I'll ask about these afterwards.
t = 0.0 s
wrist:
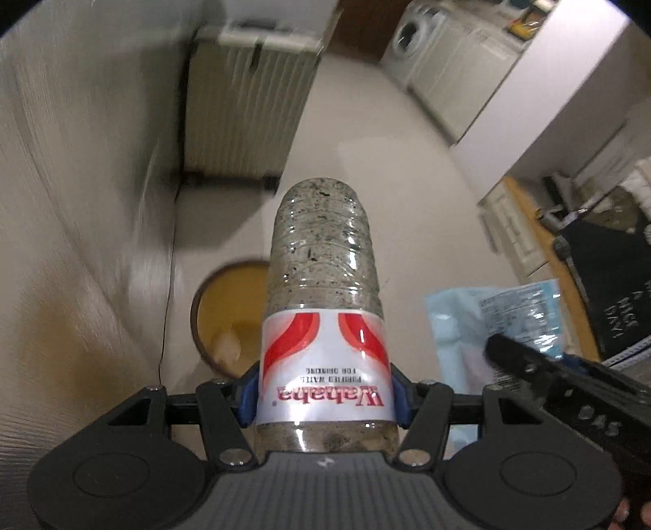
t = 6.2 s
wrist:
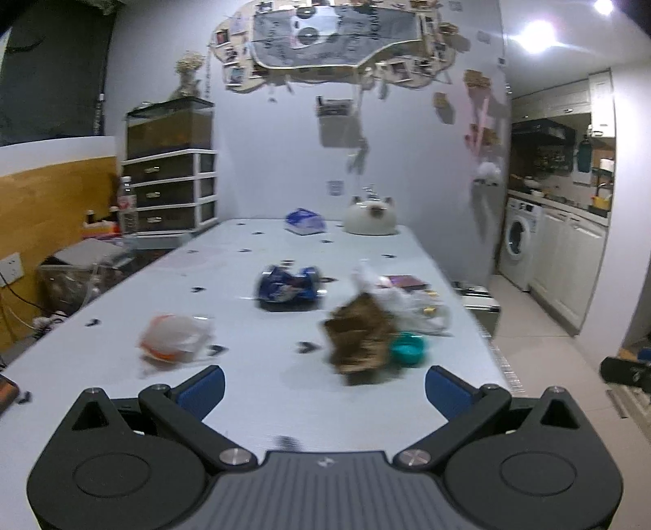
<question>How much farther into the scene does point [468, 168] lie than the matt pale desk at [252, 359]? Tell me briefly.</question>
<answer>Depth difference is 62.9 centimetres.</answer>
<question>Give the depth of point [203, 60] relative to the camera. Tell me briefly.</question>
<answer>Maybe 81.8 centimetres.</answer>
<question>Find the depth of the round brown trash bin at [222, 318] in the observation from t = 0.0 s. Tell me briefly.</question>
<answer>Its depth is about 66.4 centimetres.</answer>
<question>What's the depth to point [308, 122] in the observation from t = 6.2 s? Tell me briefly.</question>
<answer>Around 98.0 centimetres.</answer>
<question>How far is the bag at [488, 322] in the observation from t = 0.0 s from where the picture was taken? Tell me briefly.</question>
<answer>Around 16.9 centimetres.</answer>
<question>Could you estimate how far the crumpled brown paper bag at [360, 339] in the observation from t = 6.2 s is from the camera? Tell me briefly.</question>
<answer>About 34.1 centimetres from the camera.</answer>
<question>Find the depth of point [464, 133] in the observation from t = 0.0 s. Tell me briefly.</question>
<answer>It's about 151.5 centimetres away.</answer>
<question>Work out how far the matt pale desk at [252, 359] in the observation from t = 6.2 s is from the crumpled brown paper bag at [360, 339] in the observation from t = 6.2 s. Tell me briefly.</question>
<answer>Somewhere around 13.0 centimetres.</answer>
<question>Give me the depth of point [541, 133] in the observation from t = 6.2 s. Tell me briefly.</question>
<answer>Close to 200.6 centimetres.</answer>
